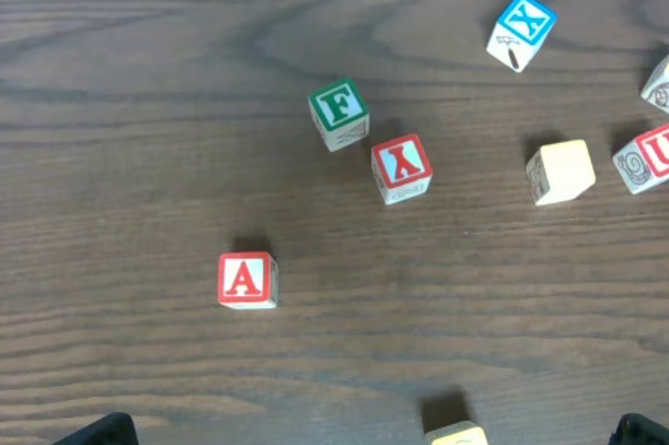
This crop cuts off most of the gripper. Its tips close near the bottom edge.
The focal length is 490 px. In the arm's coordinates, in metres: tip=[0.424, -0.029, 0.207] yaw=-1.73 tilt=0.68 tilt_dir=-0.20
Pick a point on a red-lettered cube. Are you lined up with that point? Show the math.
Red-lettered cube: pixel (248, 283)
Spot straight below the gripper: (357, 399)
Gap right in the image ≈ -0.065 m
Gap up in the image ≈ 0.068 m
Image right, in the arm's axes = (cos(yaw), sin(yaw)) = (cos(-1.73), sin(-1.73)) = (-0.159, -0.987)
Image up, in the arm's axes = (-sin(yaw), cos(yaw)) = (0.987, -0.159)
Move = gap right × image right + gap up × image up = -0.065 × (-0.159, -0.987) + 0.068 × (0.987, -0.159) = (0.077, 0.053) m
Goal = tip + move = (0.424, -0.029) + (0.077, 0.053) = (0.501, 0.024) m
Distance to move = √(0.077² + 0.053²) = 0.093 m
Lined up (within 0.02 m)? 0.093 ≥ 0.02, so no
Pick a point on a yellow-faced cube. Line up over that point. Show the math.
Yellow-faced cube: pixel (459, 441)
Spot straight below the gripper: (357, 399)
Gap right in the image ≈ 0.057 m
Gap up in the image ≈ -0.020 m
Image right, in the arm's axes = (cos(yaw), sin(yaw)) = (cos(-1.73), sin(-1.73)) = (-0.159, -0.987)
Image up, in the arm's axes = (-sin(yaw), cos(yaw)) = (0.987, -0.159)
Move = gap right × image right + gap up × image up = 0.057 × (-0.159, -0.987) + (-0.020) × (0.987, -0.159) = (-0.029, -0.053) m
Goal = tip + move = (0.424, -0.029) + (-0.029, -0.053) = (0.395, -0.082) m
Distance to move = √((-0.029)² + (-0.053)²) = 0.060 m
Lined up before the move (within 0.02 m)? 0.060 ≥ 0.02, so no
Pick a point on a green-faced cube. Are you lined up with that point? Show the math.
Green-faced cube: pixel (339, 105)
Spot straight below the gripper: (357, 399)
Gap right in the image ≈ -0.014 m
Gap up in the image ≈ 0.181 m
Image right, in the arm's axes = (cos(yaw), sin(yaw)) = (cos(-1.73), sin(-1.73)) = (-0.159, -0.987)
Image up, in the arm's axes = (-sin(yaw), cos(yaw)) = (0.987, -0.159)
Move = gap right × image right + gap up × image up = -0.014 × (-0.159, -0.987) + 0.181 × (0.987, -0.159) = (0.181, -0.015) m
Goal = tip + move = (0.424, -0.029) + (0.181, -0.015) = (0.605, -0.044) m
Distance to move = √(0.181² + (-0.015)²) = 0.182 m
Lined up (within 0.02 m)? 0.182 ≥ 0.02, so no
